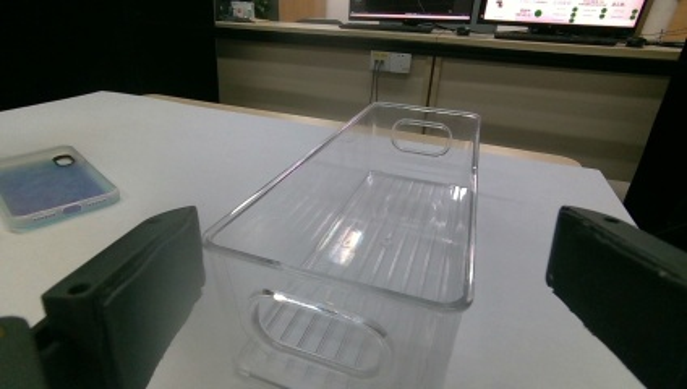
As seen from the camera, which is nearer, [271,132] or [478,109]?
[271,132]

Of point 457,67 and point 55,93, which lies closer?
point 55,93

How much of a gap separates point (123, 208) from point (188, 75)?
1.238 metres

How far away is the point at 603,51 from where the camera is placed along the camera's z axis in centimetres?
97.6

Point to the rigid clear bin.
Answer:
(365, 219)

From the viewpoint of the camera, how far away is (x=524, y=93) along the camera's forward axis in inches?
54.26

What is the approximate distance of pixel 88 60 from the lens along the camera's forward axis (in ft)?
3.771

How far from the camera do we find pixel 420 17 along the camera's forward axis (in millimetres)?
1667

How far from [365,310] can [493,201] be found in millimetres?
241

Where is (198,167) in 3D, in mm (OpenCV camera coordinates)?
(-150, -27, 365)

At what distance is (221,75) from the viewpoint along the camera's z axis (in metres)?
1.732

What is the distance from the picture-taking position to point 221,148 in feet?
1.350

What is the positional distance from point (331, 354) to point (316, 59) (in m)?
1.540

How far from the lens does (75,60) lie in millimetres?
1117

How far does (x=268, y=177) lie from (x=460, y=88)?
1.299 meters

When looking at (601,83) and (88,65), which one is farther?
(601,83)

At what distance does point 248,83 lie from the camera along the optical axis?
170.7 centimetres

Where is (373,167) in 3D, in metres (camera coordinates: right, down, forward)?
(0.031, -0.027, 0.361)
